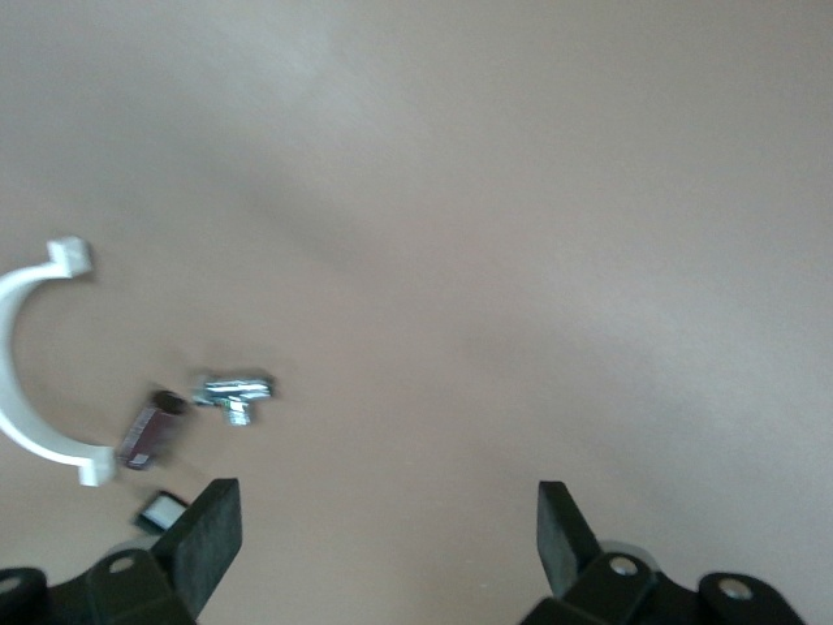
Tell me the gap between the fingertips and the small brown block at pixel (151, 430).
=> 0.303 metres.
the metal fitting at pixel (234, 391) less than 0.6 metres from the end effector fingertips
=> Yes.
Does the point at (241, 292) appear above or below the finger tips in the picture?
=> Above.
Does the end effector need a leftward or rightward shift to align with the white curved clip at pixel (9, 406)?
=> Left.
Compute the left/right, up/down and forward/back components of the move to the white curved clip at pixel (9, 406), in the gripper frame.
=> 0.327 metres left; 0.032 metres down; 0.244 metres forward.
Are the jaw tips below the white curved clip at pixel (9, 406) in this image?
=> Yes.
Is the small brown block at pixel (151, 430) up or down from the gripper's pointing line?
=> Down.
